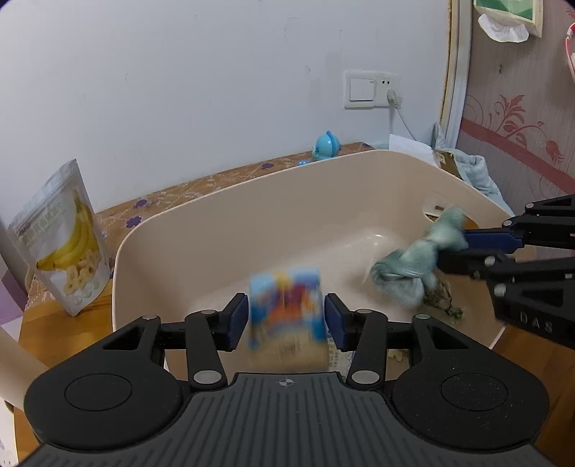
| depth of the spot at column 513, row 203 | 56.5 centimetres |
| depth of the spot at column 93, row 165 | 37.1 centimetres |
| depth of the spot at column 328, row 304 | 13.1 centimetres |
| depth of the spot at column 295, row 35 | 39.6 centimetres |
